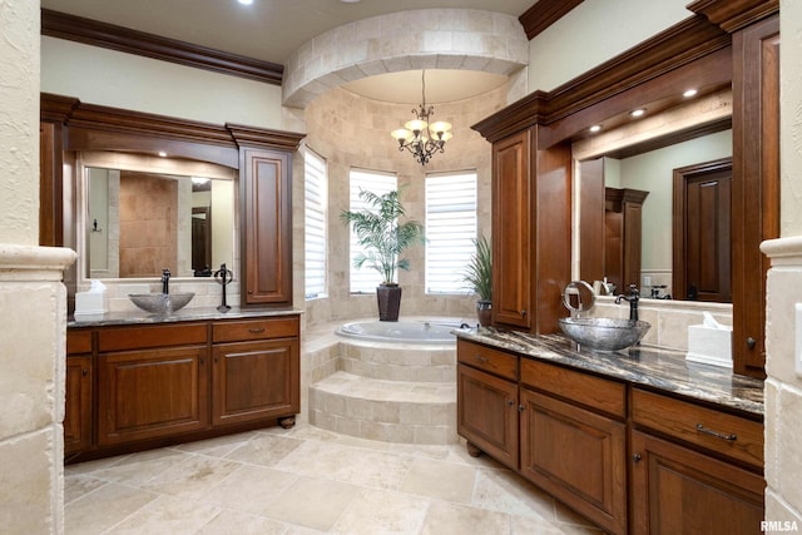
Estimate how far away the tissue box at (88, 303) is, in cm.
293.9
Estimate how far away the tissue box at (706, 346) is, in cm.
187.6
